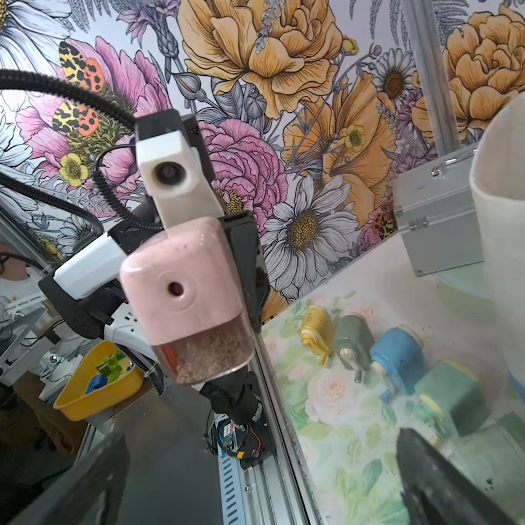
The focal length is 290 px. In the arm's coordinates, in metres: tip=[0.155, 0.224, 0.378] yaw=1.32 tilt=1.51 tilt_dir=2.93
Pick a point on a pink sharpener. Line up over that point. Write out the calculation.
Pink sharpener: pixel (179, 278)
Where the gripper would land: below the image
Error right in the image ~ -0.029 m
Error up in the image ~ 0.069 m
Image right, in the arm's axes = (cos(yaw), sin(yaw)) = (cos(1.32), sin(1.32)) = (0.248, 0.969)
Image up, in the arm's axes = (-sin(yaw), cos(yaw)) = (-0.969, 0.248)
Move = error right * image right + error up * image up = -0.029 * (0.248, 0.969) + 0.069 * (-0.969, 0.248) = (-0.074, -0.011) m
Target = tip + move = (0.155, 0.224) + (-0.074, -0.011) = (0.081, 0.213) m
Distance to move = sqrt((-0.074)**2 + (-0.011)**2) = 0.075 m
Lined up before moving (within 0.02 m)? 0.075 >= 0.02, so no
